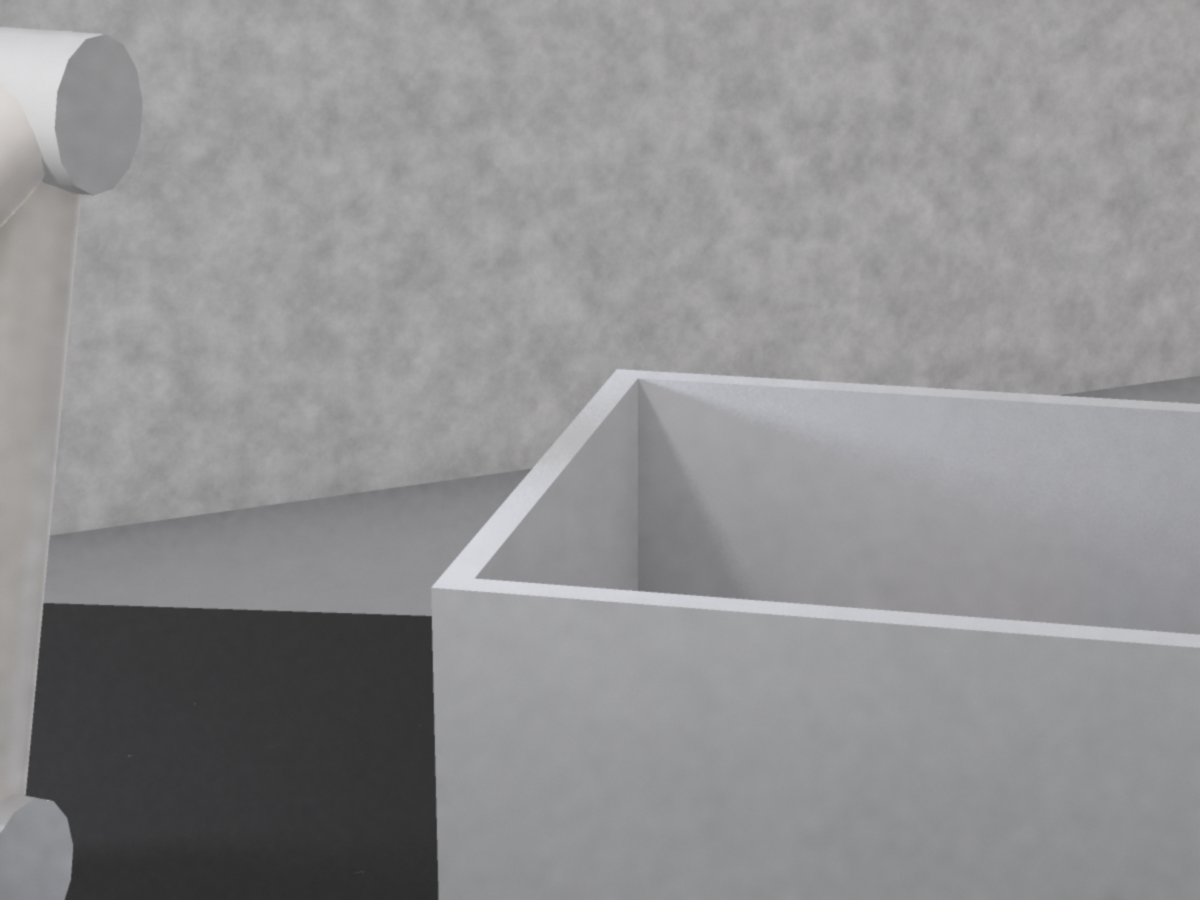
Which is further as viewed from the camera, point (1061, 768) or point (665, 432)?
point (665, 432)

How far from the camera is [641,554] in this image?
4.399ft

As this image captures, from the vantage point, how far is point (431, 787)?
4.654 ft

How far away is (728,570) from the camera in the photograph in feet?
4.373

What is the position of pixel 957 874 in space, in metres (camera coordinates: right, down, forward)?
(0.129, 0.153, 1.037)

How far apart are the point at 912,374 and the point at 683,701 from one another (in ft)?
13.856

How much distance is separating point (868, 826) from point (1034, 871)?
6.1 centimetres

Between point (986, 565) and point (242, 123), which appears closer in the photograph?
point (986, 565)

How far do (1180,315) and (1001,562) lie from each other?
13.924ft

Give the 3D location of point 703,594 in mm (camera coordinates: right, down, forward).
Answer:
(48, 67, 1339)

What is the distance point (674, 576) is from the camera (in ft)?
4.397

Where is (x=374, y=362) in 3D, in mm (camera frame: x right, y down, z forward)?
(-374, -145, 4784)

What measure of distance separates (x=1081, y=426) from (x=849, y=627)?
0.294 meters

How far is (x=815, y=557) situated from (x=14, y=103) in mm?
463

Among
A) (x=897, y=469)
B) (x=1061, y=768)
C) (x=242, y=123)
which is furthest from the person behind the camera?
(x=242, y=123)

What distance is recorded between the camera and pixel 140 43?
4.475 metres

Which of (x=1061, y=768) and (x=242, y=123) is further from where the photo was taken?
(x=242, y=123)

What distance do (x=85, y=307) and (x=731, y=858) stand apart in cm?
362.3

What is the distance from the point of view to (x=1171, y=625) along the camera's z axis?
129.1 centimetres

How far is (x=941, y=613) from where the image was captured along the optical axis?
131.5 cm

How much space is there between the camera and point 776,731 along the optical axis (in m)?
1.037

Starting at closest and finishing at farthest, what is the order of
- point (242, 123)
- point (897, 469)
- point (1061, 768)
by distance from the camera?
point (1061, 768), point (897, 469), point (242, 123)

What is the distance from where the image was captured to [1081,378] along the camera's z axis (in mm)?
5381
